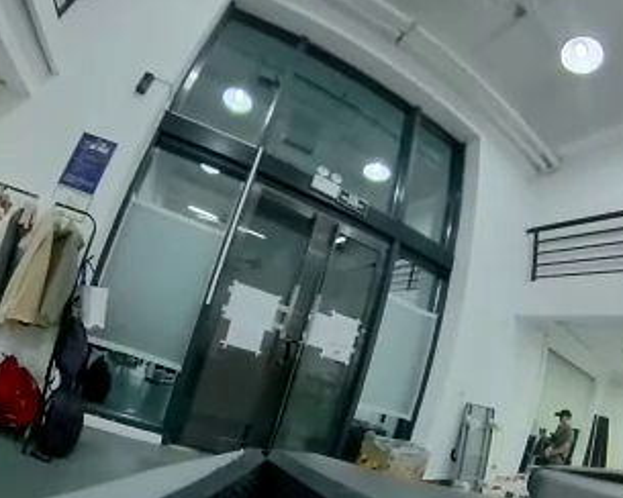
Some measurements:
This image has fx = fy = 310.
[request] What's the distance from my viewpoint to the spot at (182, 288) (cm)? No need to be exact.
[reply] 241 cm
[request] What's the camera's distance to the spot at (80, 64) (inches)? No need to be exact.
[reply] 81 in
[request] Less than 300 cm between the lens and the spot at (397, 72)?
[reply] no
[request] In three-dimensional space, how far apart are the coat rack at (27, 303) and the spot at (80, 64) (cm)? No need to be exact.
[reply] 207 cm
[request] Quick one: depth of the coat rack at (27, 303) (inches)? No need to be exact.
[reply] 49 in
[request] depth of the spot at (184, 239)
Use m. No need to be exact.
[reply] 2.50 m
